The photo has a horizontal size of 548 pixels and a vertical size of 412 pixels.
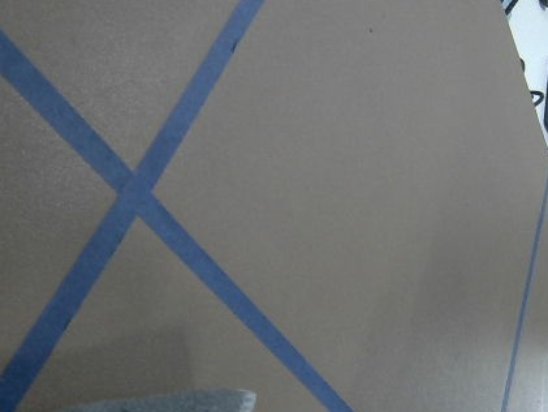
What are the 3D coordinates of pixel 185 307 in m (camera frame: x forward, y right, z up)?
(0.222, -0.033, -0.037)

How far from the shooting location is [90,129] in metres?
0.20

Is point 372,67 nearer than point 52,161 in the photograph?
No

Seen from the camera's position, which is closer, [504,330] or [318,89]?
[318,89]

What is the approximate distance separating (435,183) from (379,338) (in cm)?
12.4

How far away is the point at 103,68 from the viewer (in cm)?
20.1

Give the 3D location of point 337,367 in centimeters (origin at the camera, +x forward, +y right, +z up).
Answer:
(30.0, 3.2, -8.1)

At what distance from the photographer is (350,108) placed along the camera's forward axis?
1.068 feet

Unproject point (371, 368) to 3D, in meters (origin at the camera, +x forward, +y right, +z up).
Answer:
(0.327, 0.053, -0.088)

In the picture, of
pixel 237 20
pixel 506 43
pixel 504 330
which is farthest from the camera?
pixel 506 43

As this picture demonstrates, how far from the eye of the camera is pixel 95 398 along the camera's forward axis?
18.8cm

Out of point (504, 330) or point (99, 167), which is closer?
point (99, 167)

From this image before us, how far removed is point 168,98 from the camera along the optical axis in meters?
0.22

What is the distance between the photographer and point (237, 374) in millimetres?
242

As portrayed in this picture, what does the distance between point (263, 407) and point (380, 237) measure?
0.13 meters

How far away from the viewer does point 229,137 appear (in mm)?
248

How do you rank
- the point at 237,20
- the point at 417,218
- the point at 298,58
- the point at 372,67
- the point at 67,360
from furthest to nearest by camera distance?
the point at 417,218 > the point at 372,67 > the point at 298,58 > the point at 237,20 > the point at 67,360

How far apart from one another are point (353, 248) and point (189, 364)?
12.8 cm

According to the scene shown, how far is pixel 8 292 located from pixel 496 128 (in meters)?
0.44

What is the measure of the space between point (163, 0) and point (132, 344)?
12.4 centimetres

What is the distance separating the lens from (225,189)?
244 millimetres

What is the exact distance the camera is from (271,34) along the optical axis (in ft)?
0.90
